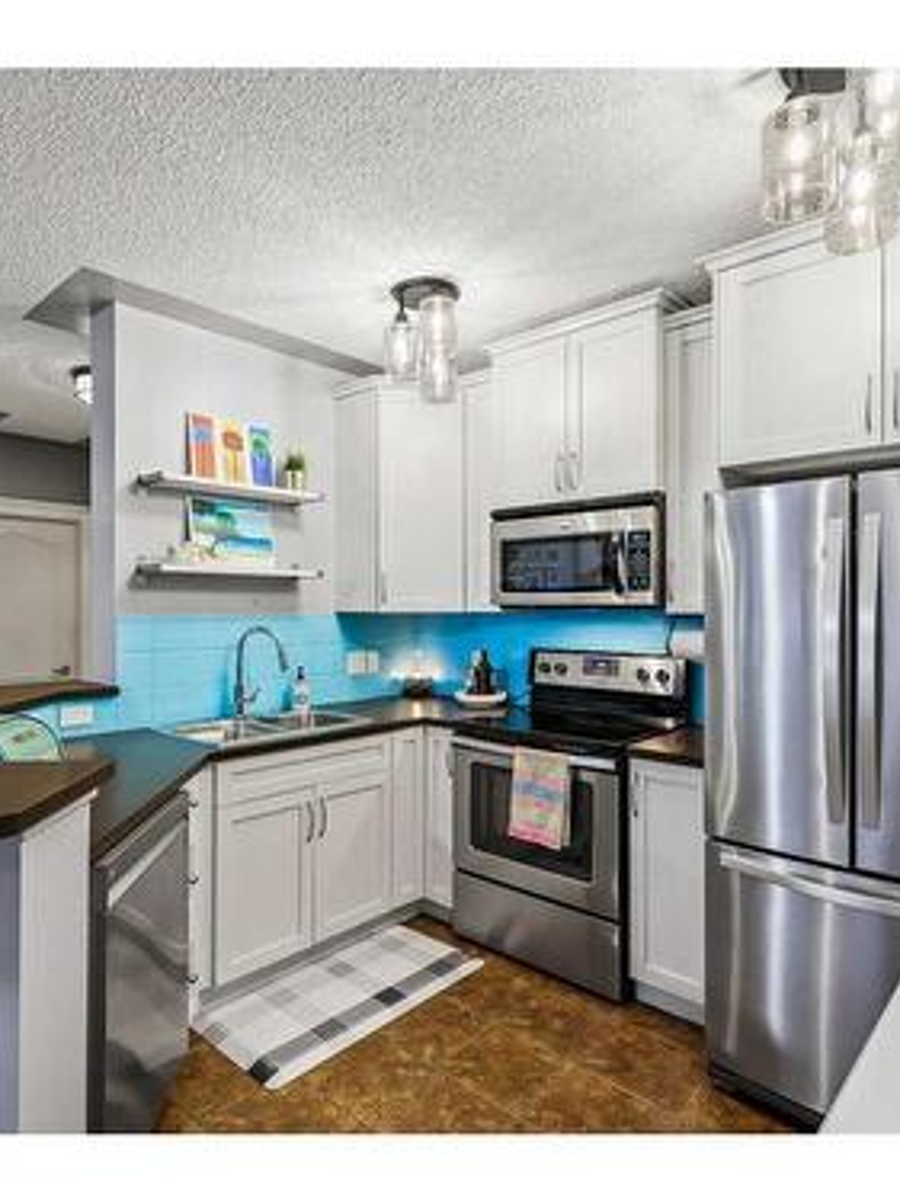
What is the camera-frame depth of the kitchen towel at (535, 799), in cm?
251.0
